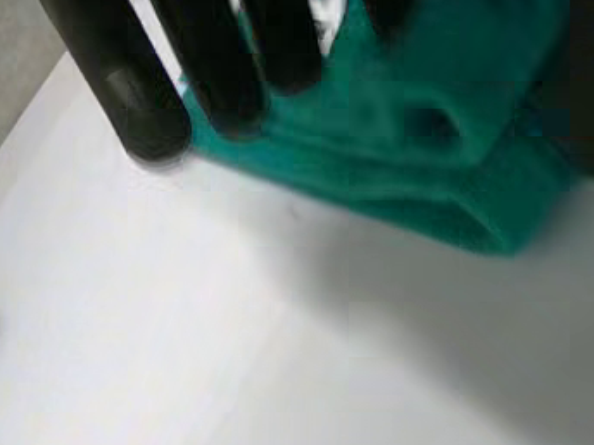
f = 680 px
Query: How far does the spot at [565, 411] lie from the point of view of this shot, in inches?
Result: 4.8
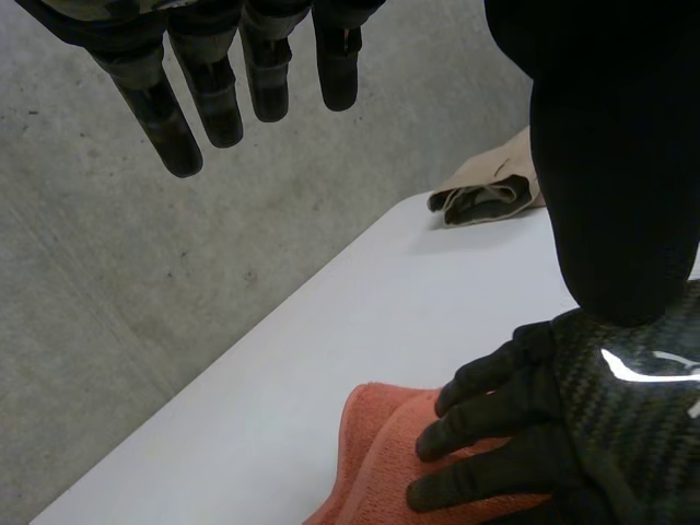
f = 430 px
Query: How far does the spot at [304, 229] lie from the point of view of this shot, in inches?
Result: 32.8
